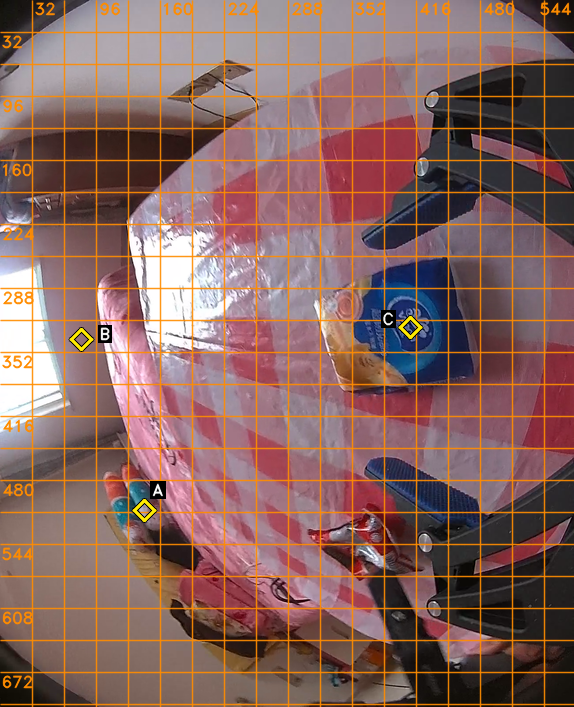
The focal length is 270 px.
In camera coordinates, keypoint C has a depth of 110 mm.
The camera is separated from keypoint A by 1577 mm.
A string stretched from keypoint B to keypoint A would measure 1572 mm.
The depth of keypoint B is 1934 mm.
